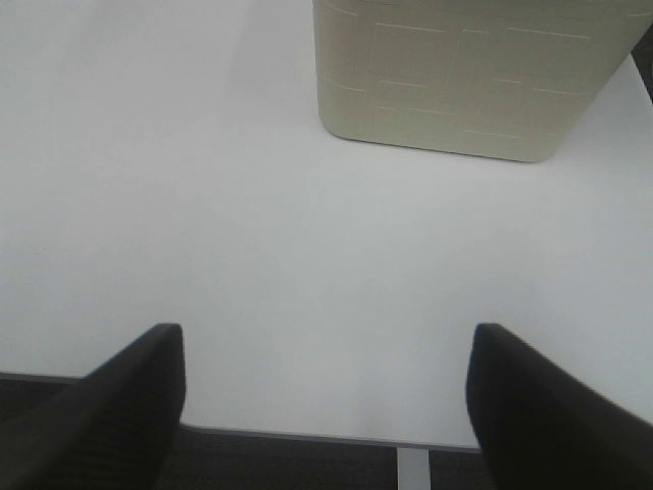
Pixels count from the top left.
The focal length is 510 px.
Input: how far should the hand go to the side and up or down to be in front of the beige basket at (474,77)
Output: Right by 10.4 centimetres / up by 4.4 centimetres
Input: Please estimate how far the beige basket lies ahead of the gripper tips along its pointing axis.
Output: Roughly 25.3 centimetres
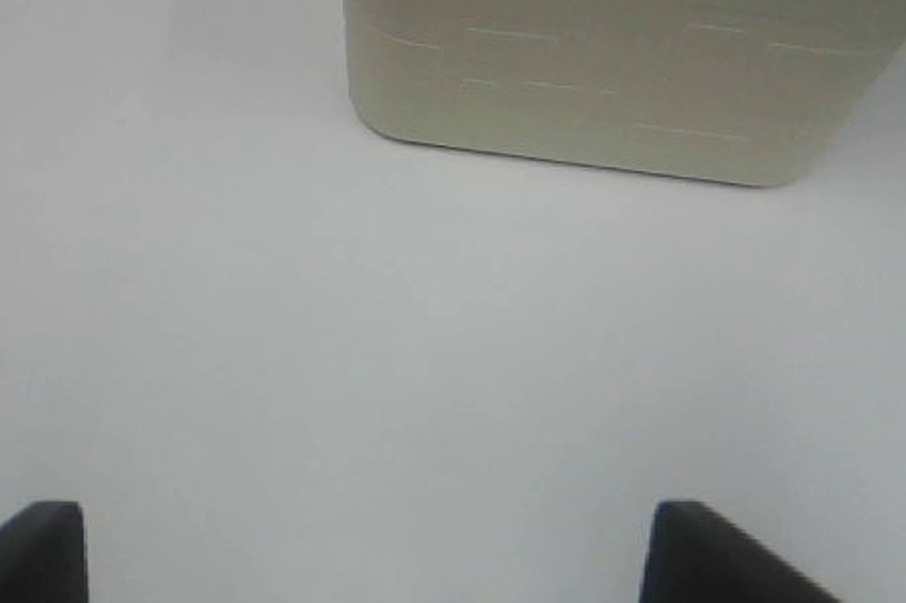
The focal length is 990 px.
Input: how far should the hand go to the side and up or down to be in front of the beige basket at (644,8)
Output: Right by 10.0 centimetres / up by 4.8 centimetres
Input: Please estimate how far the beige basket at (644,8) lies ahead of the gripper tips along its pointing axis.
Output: Roughly 25.0 centimetres
